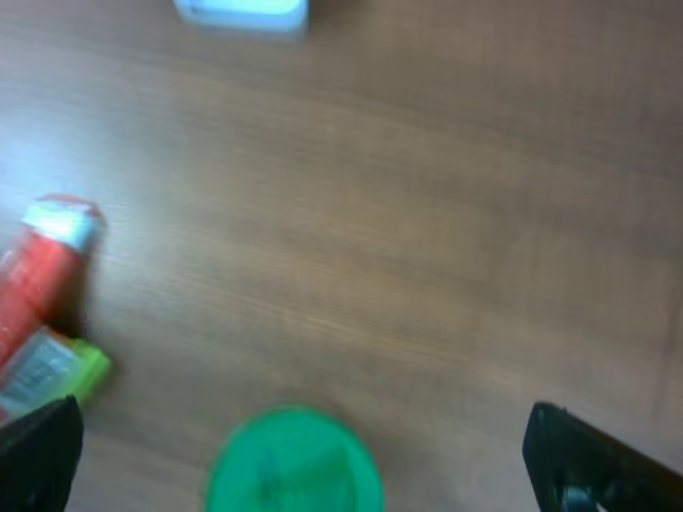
Estimate depth: the point at (148, 457). Report lengths in centimeters.

Roughly 24.0 centimetres from the viewpoint.

Estimate depth: the point at (599, 218). Report lengths in centimeters.

Roughly 29.4 centimetres from the viewpoint.

Estimate depth: the point at (67, 451). Report lengths in centimeters.

Roughly 8.6 centimetres from the viewpoint.

Estimate depth: the point at (332, 77). Report lengths in centimeters.

Roughly 30.7 centimetres from the viewpoint.

Estimate depth: the point at (567, 425). Report lengths in centimeters.

Roughly 8.4 centimetres from the viewpoint.

Estimate depth: the point at (571, 386). Report lengths in centimeters.

Roughly 26.7 centimetres from the viewpoint.

What depth would a depth sensor at the camera report for the point at (229, 411), in centimeters?

About 24.9 centimetres.

